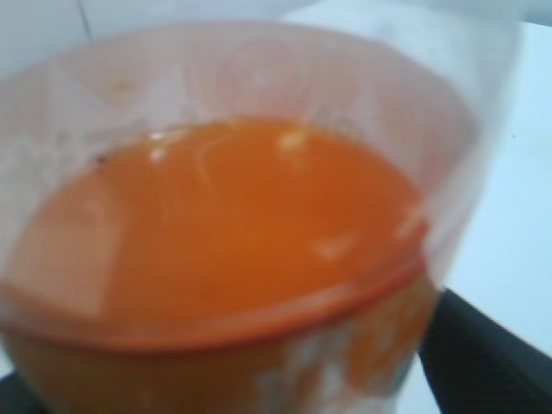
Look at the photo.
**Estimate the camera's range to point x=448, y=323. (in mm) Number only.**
100

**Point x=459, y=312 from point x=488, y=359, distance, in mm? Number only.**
16

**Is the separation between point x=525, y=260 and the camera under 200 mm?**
no

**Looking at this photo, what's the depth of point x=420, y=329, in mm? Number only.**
116

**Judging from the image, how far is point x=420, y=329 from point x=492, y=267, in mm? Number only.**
143

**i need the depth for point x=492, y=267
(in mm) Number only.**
235

